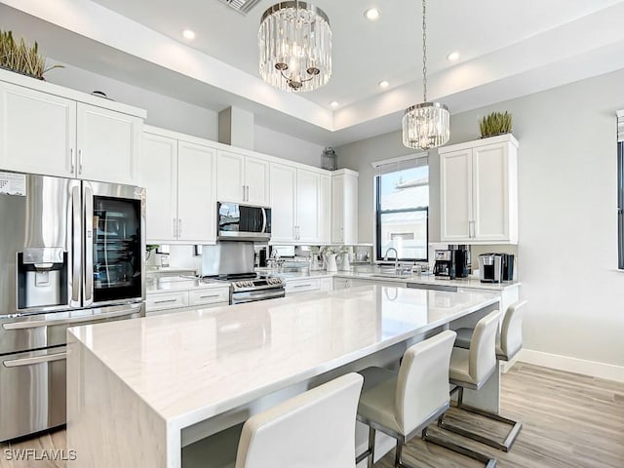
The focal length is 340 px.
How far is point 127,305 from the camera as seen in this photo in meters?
2.71

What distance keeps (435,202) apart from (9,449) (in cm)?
463

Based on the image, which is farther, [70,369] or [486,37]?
[486,37]

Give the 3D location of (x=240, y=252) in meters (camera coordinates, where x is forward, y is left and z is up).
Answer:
(4.34, 0.91, -0.23)

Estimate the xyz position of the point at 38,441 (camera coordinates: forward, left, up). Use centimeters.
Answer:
(227, 181, -137)

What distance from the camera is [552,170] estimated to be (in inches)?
143

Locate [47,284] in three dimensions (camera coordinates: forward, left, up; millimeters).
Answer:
(2346, 1808, -343)

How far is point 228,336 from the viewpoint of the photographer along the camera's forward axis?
1354mm

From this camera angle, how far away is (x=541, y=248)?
3693mm

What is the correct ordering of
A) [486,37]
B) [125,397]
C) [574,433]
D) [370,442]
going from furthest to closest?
[486,37] > [574,433] > [370,442] > [125,397]

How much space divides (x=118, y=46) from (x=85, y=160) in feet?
3.54

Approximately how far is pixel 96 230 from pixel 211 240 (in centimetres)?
133

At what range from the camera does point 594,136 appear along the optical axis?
339 cm

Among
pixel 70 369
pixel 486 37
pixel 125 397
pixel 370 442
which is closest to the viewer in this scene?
pixel 125 397

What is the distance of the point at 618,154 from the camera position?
3.27 m

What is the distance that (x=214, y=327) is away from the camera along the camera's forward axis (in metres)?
1.51

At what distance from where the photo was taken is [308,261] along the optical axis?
5207mm

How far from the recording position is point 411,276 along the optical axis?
4316 millimetres

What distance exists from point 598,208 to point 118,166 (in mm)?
4424

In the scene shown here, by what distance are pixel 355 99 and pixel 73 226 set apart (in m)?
3.62

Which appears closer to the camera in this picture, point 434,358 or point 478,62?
point 434,358

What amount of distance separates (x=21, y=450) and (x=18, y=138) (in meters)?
2.03

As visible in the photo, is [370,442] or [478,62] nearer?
[370,442]
